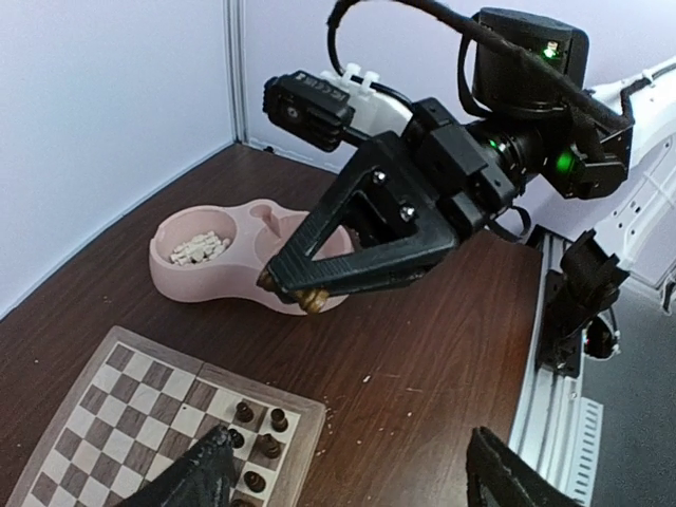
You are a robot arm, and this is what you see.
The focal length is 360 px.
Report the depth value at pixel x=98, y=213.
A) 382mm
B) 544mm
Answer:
B
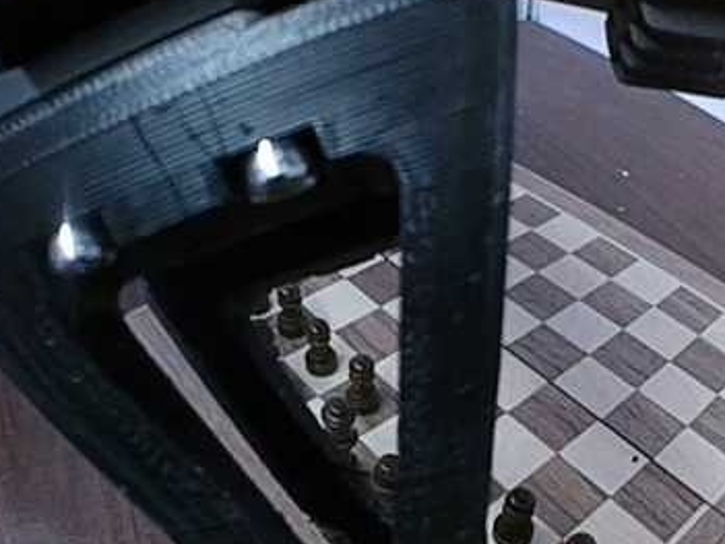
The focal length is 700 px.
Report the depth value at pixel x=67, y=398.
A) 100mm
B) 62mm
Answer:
B
